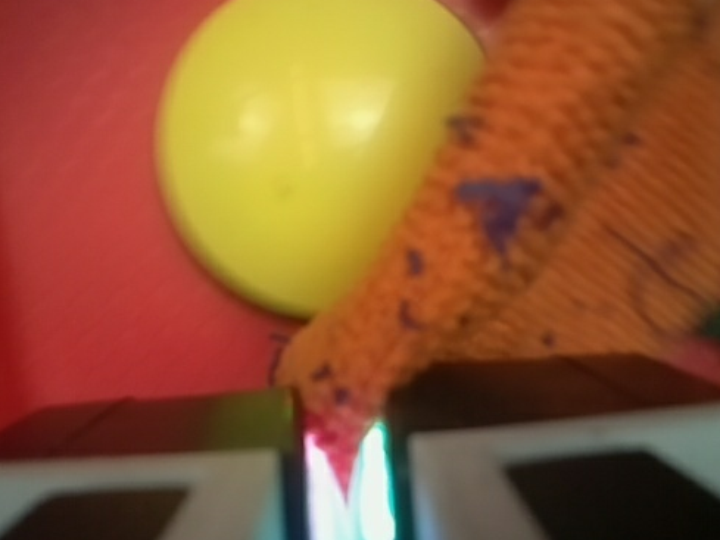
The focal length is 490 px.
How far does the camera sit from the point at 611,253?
102mm

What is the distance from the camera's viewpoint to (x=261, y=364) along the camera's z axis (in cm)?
14.2

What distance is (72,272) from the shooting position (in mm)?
139

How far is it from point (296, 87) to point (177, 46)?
55 millimetres

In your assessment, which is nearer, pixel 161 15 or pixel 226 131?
pixel 226 131

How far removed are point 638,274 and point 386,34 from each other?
0.073 m

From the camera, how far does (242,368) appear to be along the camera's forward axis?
14.3 cm

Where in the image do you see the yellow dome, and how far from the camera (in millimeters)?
(311,131), 100 millimeters

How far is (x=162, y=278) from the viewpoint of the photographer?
0.140m

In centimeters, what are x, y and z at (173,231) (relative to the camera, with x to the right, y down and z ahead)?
(-5.4, -1.1, 13.8)

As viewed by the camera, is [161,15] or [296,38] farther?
[161,15]

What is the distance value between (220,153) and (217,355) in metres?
0.066

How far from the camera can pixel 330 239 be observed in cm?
10.4

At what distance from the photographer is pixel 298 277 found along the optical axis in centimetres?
10.6

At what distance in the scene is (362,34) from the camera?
0.099m

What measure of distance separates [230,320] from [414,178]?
0.072 meters

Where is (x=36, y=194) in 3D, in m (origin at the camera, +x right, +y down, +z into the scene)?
(-0.094, -0.022, 0.134)

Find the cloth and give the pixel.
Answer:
(564, 206)
